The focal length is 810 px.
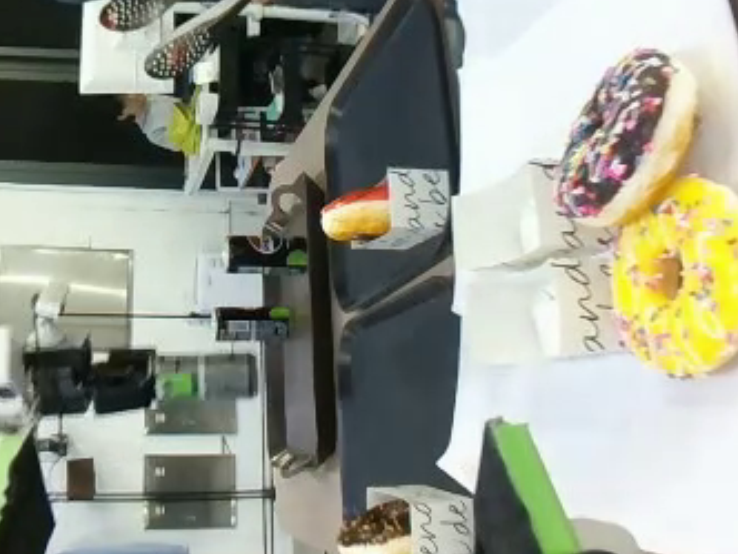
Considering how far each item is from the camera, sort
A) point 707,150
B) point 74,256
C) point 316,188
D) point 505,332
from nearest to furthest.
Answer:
point 707,150, point 505,332, point 316,188, point 74,256

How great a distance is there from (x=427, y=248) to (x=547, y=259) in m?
0.287

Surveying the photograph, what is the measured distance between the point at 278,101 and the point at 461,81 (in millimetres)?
2365

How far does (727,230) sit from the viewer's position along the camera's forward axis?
0.331 meters

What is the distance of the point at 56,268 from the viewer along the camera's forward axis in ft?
12.102

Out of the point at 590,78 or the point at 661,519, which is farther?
the point at 590,78

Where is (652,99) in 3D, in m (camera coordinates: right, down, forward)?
(0.129, -0.077, 0.342)

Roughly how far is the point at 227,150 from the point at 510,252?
2.770m

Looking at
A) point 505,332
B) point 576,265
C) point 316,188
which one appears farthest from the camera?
point 316,188

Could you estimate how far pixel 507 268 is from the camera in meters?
0.482

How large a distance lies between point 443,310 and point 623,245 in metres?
0.309

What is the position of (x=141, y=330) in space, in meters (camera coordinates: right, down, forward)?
(-1.087, 0.266, 3.757)

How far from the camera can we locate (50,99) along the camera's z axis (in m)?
3.856

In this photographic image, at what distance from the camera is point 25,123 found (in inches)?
149.42

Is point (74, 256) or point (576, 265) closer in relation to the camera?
point (576, 265)

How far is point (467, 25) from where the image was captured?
58.5 cm

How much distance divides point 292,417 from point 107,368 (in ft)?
1.150

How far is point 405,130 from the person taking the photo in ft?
2.513

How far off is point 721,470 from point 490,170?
0.905 feet

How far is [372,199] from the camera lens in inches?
26.90

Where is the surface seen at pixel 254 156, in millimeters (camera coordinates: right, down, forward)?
(-447, -472, 3124)

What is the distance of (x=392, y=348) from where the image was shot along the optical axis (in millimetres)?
792

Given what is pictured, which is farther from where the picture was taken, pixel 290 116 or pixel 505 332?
pixel 290 116
